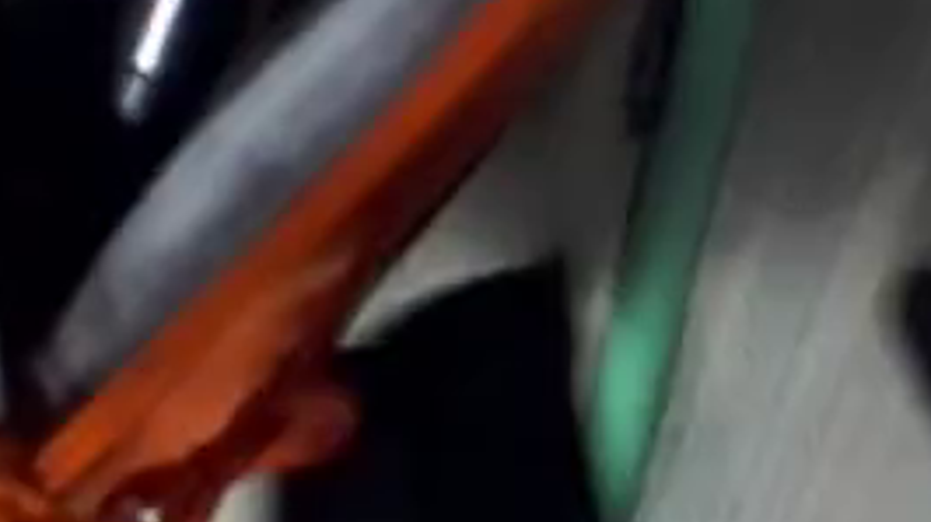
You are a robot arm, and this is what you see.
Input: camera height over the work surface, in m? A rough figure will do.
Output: 0.18
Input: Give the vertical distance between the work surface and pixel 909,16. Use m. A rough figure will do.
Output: 0.00
